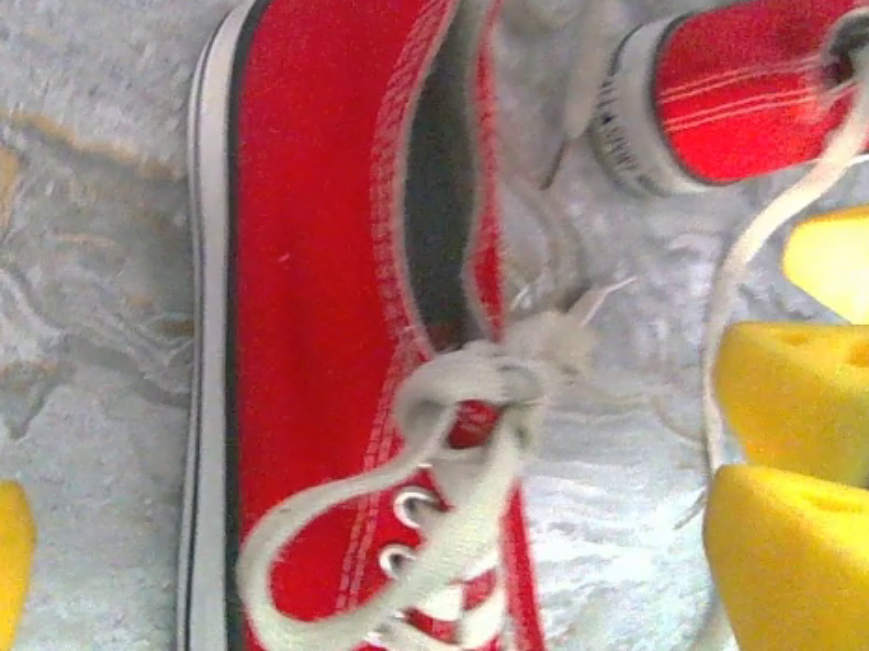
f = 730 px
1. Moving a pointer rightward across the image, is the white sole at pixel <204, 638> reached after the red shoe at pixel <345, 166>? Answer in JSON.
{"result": "no"}
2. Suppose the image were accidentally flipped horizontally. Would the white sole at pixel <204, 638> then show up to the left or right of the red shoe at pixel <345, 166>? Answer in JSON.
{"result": "right"}
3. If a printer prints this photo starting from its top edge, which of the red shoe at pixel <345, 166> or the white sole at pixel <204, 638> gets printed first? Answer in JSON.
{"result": "the red shoe"}
